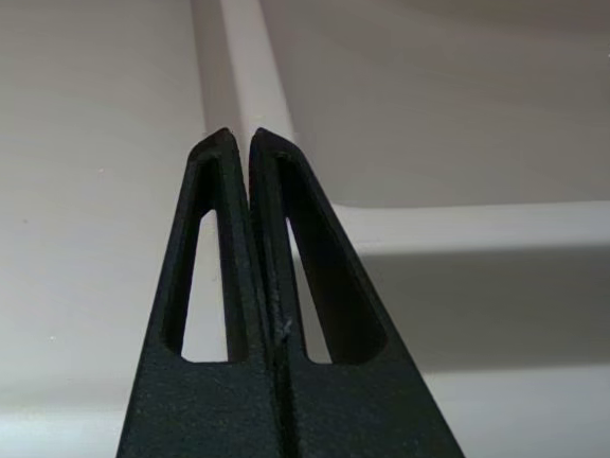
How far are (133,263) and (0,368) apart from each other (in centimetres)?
6.0

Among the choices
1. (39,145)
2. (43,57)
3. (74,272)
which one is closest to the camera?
(74,272)

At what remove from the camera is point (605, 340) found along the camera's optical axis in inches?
8.93

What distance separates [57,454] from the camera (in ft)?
0.627

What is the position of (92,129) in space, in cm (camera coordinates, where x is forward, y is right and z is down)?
(29.2, -9.5, -4.4)

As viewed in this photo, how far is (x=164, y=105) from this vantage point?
0.312 meters

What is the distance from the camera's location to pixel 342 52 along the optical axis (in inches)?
16.32

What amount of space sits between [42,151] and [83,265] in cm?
6.9

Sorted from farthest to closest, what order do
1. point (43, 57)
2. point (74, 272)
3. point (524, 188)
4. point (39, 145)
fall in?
point (524, 188) → point (43, 57) → point (39, 145) → point (74, 272)

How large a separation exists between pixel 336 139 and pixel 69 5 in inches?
6.63

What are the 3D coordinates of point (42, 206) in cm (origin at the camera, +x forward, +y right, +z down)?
(25.7, -10.4, -0.9)

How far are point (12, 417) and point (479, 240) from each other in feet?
0.467

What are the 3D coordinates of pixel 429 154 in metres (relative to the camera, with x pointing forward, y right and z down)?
(0.381, 0.064, -0.040)

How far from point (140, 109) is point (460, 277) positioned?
0.581ft

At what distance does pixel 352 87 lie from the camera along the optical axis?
0.396 meters

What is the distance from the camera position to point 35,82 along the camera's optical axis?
1.021 feet

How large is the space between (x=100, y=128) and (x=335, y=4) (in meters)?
0.218

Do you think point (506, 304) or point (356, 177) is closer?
point (506, 304)

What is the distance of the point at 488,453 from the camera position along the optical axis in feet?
0.695

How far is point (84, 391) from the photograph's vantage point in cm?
20.7

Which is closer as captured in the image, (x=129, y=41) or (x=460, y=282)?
(x=460, y=282)

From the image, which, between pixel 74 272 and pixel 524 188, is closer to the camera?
pixel 74 272

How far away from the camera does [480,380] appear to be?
225 millimetres
